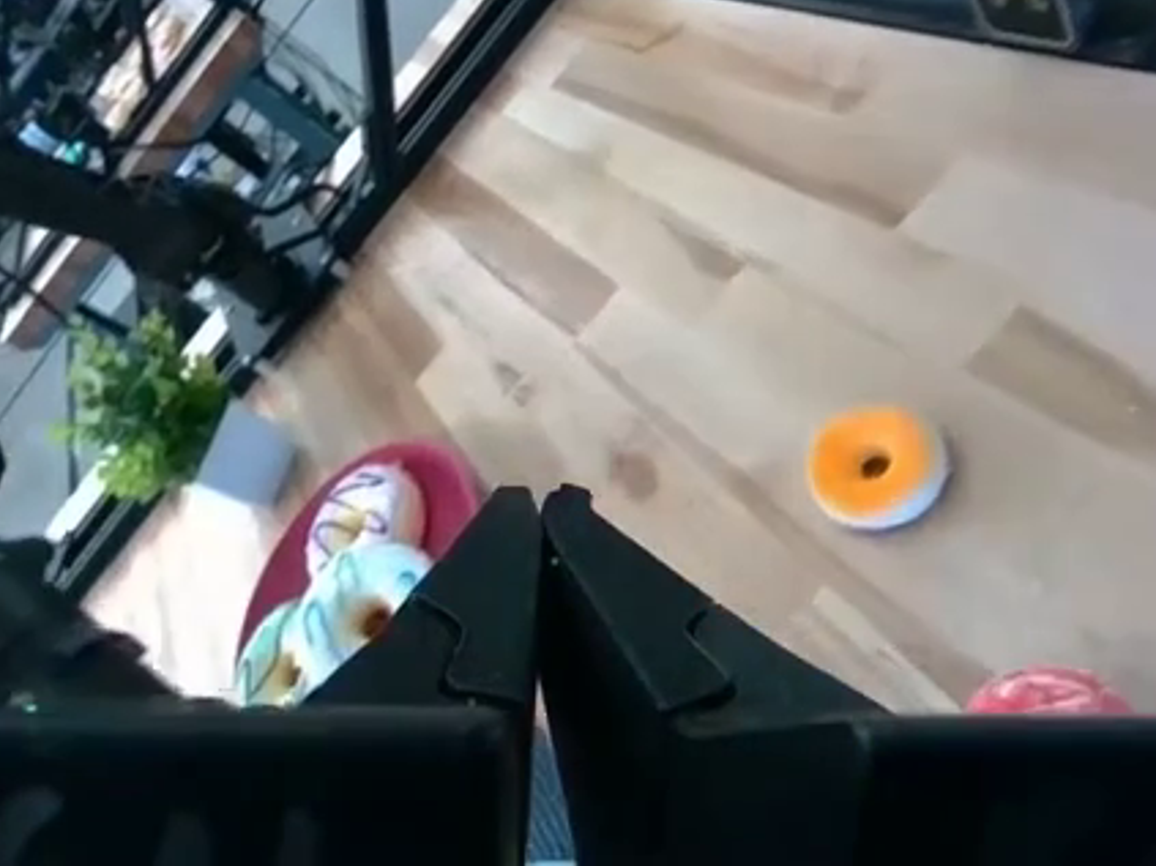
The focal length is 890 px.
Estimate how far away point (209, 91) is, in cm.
164.4
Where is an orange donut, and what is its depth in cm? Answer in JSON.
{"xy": [881, 460], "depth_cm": 32.9}
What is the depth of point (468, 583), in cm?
7.7
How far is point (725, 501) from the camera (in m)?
0.383
